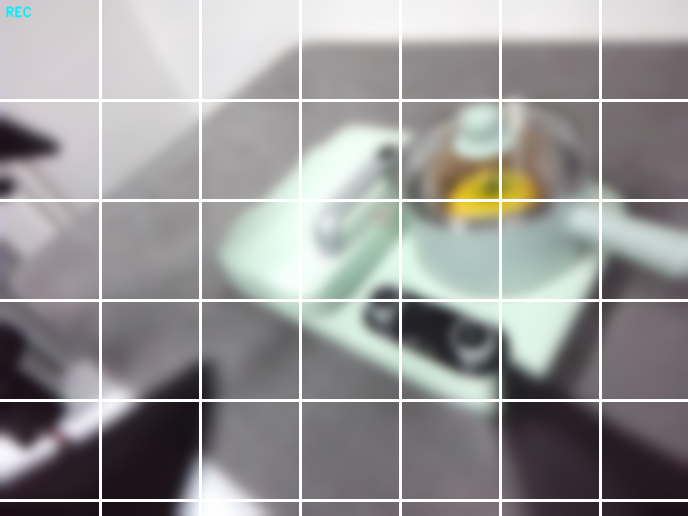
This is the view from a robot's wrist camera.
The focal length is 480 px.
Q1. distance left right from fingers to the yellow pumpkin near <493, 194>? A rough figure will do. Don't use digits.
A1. Right: one hundred twenty-five millimetres

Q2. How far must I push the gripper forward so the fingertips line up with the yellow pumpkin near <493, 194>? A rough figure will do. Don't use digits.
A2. Three hundred fifteen millimetres

